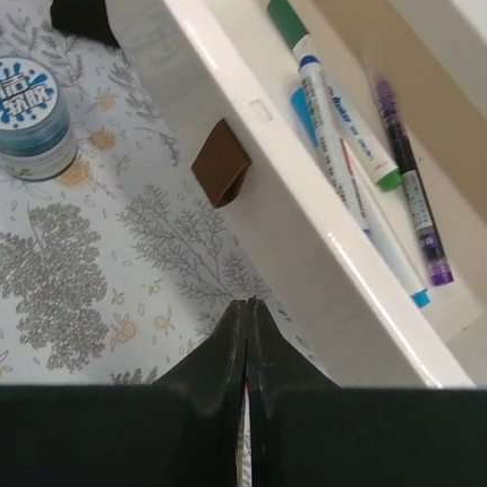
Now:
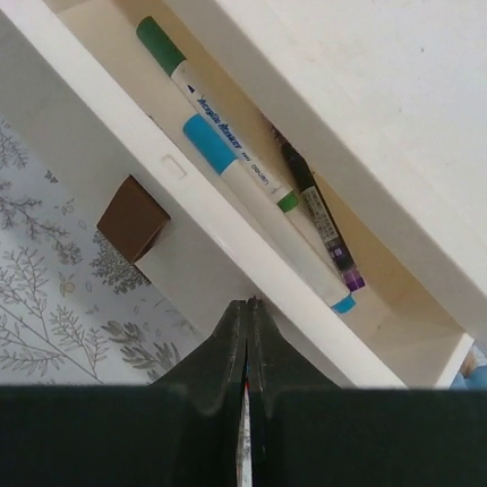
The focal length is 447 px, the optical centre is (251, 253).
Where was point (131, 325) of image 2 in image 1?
hidden
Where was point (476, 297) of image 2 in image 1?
out of view
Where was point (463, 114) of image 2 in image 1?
out of view
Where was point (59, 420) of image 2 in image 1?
on the gripper
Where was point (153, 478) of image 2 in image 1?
on the gripper
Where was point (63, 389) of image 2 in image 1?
on the gripper
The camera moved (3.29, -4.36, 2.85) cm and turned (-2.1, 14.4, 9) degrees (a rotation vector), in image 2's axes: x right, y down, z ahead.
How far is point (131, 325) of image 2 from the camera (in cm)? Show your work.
Match in image 1: hidden, so can't triangulate
Depth by eye ≈ 34.5 cm
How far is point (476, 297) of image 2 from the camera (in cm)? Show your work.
Match in image 1: out of view, so can't triangulate
Depth by eye ≈ 15.3 cm
